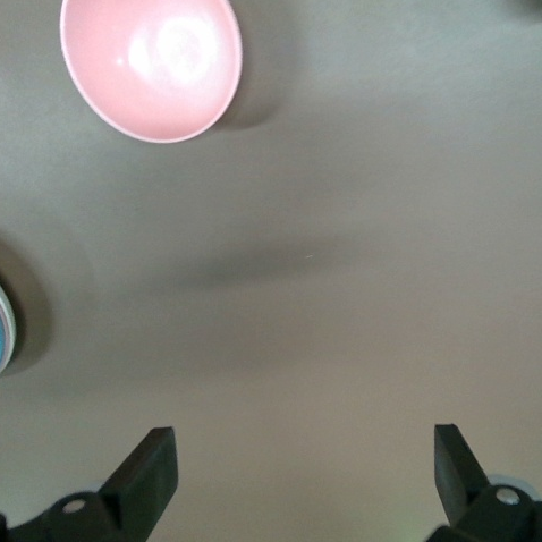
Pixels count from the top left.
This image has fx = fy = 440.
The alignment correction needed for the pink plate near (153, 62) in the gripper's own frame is 0.142 metres left and 0.211 metres up.
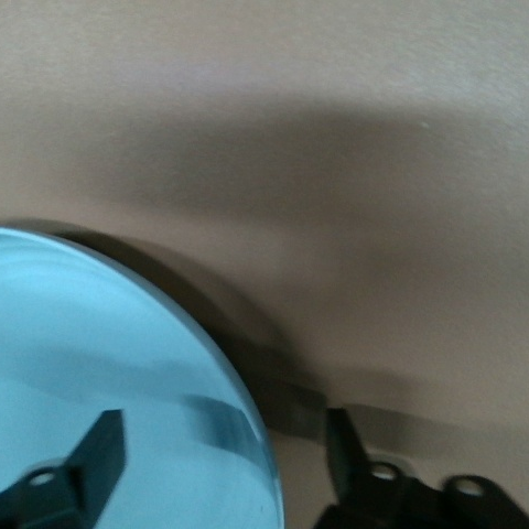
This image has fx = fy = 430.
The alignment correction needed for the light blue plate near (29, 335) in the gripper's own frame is 0.085 metres left and 0.028 metres up.
